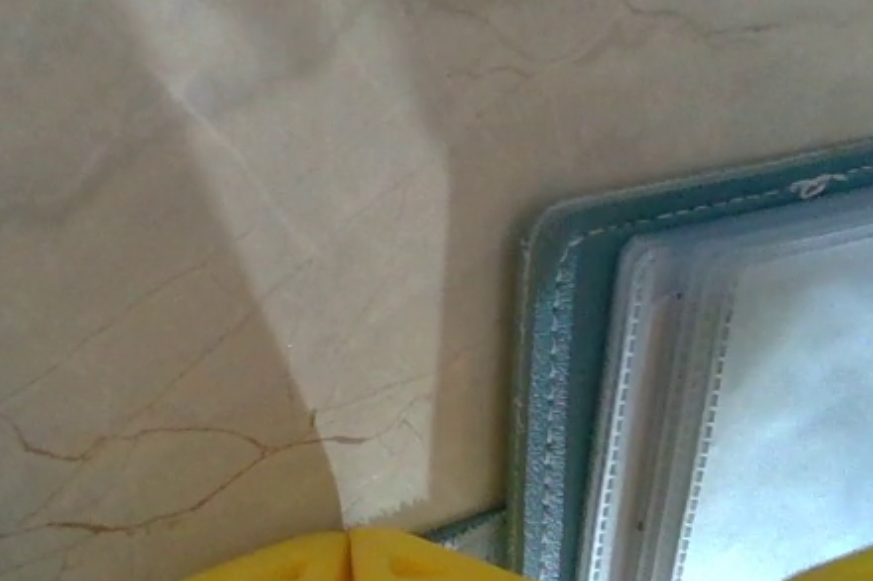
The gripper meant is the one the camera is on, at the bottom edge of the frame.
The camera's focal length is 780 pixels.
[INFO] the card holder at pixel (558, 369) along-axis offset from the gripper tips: 0.9 centimetres
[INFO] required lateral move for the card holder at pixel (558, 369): right
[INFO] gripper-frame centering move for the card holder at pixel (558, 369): 2.5 centimetres to the right, 2.2 centimetres up
